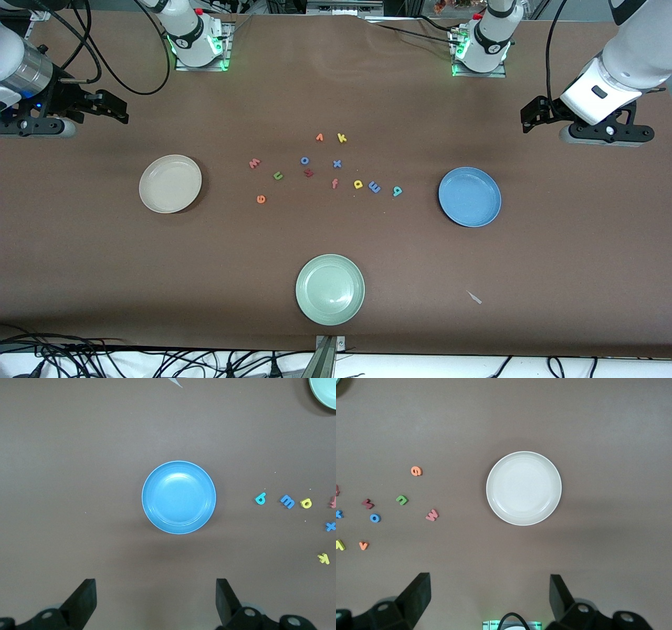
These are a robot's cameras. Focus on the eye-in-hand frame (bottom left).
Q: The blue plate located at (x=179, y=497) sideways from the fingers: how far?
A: Laterally, the blue plate located at (x=179, y=497) lies away from the gripper tips by 3.5 centimeters to the right.
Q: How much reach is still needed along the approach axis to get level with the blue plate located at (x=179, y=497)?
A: Counting only the direction the gripper points, the blue plate located at (x=179, y=497) is ahead of the jaw tips by 40.2 centimeters.
